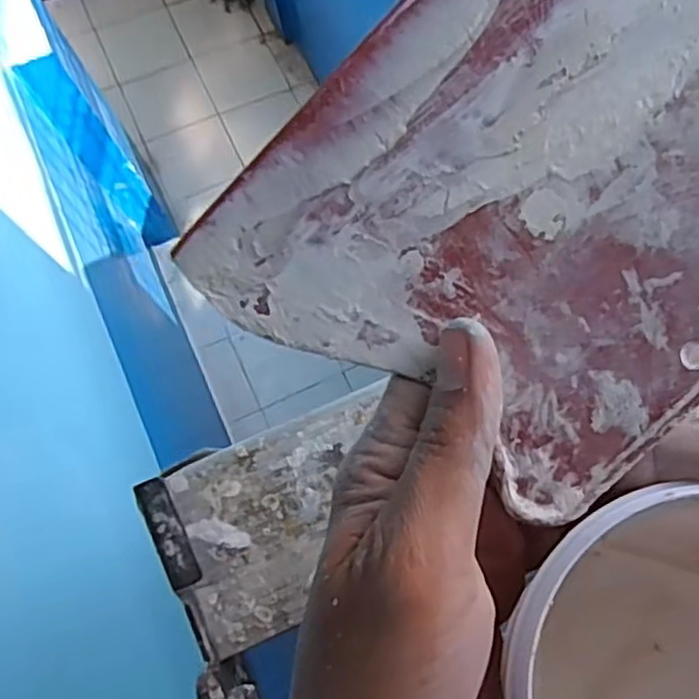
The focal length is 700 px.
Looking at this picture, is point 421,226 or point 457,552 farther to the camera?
point 421,226

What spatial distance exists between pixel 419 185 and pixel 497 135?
0.02m

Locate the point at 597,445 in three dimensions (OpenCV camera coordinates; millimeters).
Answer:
(69, 27, 184)

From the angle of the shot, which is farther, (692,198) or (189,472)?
(189,472)

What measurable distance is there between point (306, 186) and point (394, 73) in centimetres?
3.8

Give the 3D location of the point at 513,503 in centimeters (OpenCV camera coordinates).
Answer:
(4.7, 4.4, 18.9)

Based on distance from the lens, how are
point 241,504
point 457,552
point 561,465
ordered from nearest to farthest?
point 457,552 < point 561,465 < point 241,504

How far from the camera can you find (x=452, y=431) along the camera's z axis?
172 millimetres

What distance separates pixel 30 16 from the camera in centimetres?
193.3

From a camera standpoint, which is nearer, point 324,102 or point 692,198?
point 692,198

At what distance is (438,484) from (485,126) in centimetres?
9.4

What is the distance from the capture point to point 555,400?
186 mm

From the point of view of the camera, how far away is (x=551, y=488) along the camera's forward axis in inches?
7.41

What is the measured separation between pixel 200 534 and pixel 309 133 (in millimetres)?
177

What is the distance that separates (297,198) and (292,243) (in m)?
0.01

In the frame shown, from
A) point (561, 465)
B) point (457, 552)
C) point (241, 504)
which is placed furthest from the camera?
point (241, 504)

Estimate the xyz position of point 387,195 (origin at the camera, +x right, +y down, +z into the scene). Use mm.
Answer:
(12, -41, 193)

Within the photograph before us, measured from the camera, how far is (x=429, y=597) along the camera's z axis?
155mm

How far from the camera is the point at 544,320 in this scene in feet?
0.61

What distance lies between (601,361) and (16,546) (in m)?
0.88

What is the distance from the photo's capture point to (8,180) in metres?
1.73

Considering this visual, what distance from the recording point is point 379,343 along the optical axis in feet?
0.64

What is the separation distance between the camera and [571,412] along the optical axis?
0.609 feet
